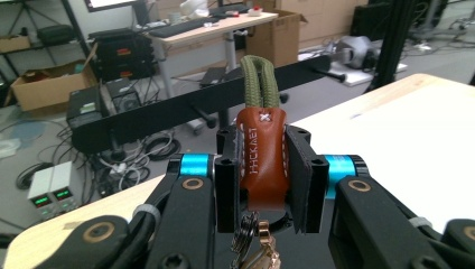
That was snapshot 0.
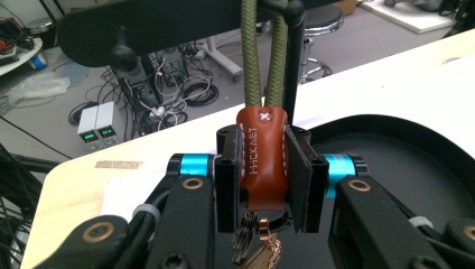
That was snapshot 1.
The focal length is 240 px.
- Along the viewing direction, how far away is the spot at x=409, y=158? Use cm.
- ~25 cm
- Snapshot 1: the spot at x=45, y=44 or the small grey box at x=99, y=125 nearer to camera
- the small grey box at x=99, y=125
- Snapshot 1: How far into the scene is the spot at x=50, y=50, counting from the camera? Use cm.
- ~230 cm
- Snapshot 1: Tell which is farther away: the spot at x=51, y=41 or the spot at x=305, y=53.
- the spot at x=51, y=41
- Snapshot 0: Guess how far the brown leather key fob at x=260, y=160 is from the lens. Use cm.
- ~9 cm
